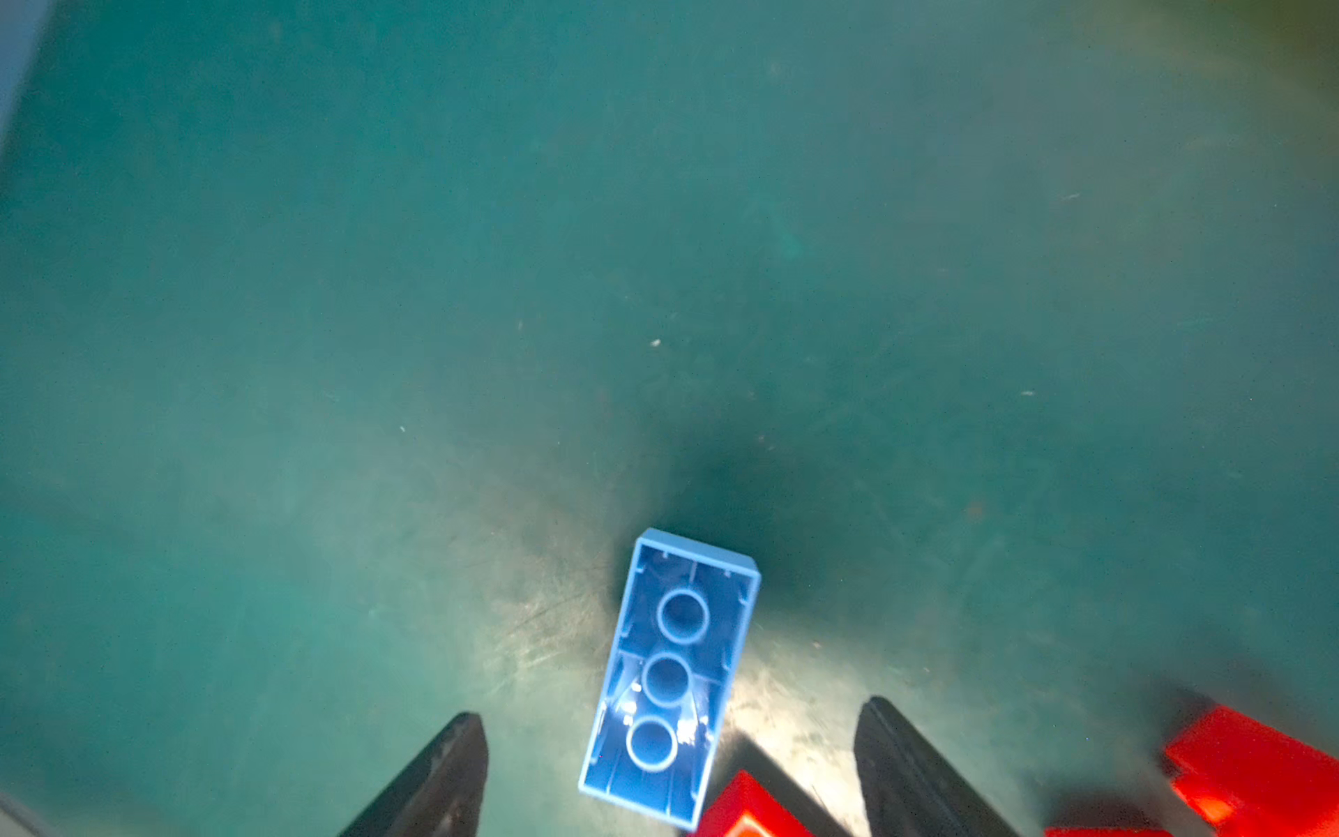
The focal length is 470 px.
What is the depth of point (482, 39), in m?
0.14
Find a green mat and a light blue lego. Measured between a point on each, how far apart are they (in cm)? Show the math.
Green mat: pixel (363, 290), depth ≈ 14.8 cm
Light blue lego: pixel (681, 616), depth ≈ 12.1 cm
Gap in the image plane ≈ 13.2 cm
Depth gap = 14.8 - 12.1 = 2.7 cm
Straight-line distance = sqrt(gap in the image plane^2 + depth gap^2) = sqrt(13.2^2 + 2.7^2) = 13.5 cm
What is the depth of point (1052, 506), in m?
0.13
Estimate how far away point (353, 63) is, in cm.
14.7
